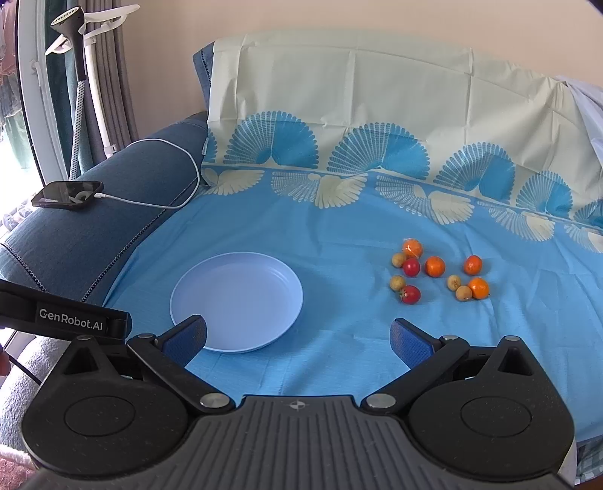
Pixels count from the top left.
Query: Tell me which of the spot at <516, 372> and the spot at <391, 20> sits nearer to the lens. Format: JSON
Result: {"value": "spot at <516, 372>"}
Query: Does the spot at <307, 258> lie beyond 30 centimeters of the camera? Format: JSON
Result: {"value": true}
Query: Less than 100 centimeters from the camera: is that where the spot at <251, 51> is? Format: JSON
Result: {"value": true}
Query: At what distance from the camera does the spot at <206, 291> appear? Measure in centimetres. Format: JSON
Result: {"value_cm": 42.0}
